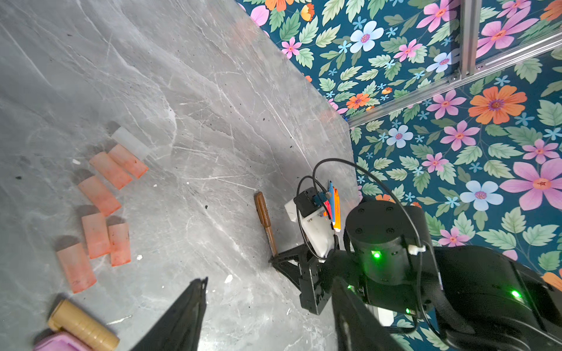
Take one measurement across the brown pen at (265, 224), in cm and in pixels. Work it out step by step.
Physical span ≈ 10.8 cm
Edge pixels: (257, 193), (274, 256)
Span in the image = √((274 − 257)² + (256 − 193)²) = 65 px
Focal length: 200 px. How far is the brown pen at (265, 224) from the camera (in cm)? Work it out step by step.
Distance from the camera = focal length × physical span ÷ span in the image = 200 × 10.8 ÷ 65 = 33.2 cm
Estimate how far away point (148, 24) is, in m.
0.27
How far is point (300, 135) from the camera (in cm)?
52.0
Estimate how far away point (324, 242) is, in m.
0.27
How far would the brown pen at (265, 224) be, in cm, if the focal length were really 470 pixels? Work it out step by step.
Distance from the camera = focal length × physical span ÷ span in the image = 470 × 10.8 ÷ 65 = 78.1 cm
